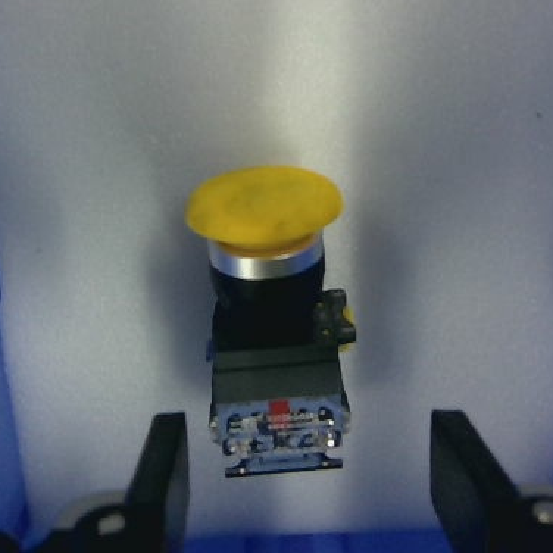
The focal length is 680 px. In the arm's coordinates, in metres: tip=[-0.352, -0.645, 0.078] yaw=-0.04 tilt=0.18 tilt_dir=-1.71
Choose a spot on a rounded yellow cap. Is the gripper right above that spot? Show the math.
Rounded yellow cap: pixel (262, 206)
Going straight down, the gripper lands at: (304, 401)
Offset right in the image ≈ -0.010 m
Offset up in the image ≈ 0.053 m
Image right, in the arm's axes = (cos(yaw), sin(yaw)) = (cos(-0.04), sin(-0.04)) = (0.999, -0.040)
Image up, in the arm's axes = (-sin(yaw), cos(yaw)) = (0.040, 0.999)
Move = offset right · image right + offset up · image up = -0.010 · (0.999, -0.040) + 0.053 · (0.040, 0.999) = (-0.008, 0.053) m
New position = tip + move = (-0.352, -0.645) + (-0.008, 0.053) = (-0.360, -0.592) m
Distance to move = √((-0.008)² + 0.053²) = 0.054 m
Lined up (within 0.02 m)? 0.054 ≥ 0.02, so no
